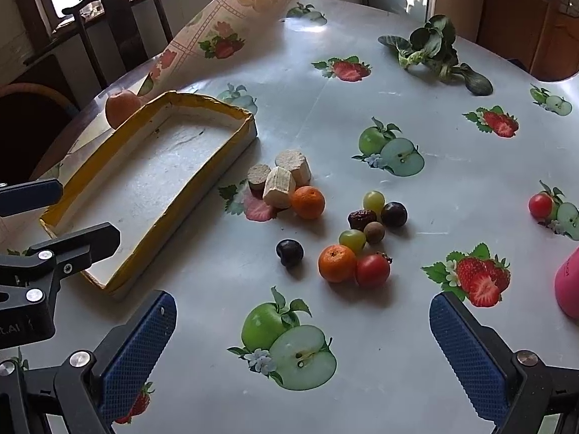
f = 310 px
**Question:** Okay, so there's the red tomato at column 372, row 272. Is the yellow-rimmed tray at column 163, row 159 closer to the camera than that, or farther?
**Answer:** Farther.

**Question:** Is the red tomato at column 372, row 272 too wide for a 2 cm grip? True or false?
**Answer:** True.

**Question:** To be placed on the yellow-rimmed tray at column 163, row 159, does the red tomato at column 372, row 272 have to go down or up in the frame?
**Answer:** Up.

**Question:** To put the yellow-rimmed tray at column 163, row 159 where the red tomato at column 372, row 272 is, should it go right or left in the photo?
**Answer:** Right.

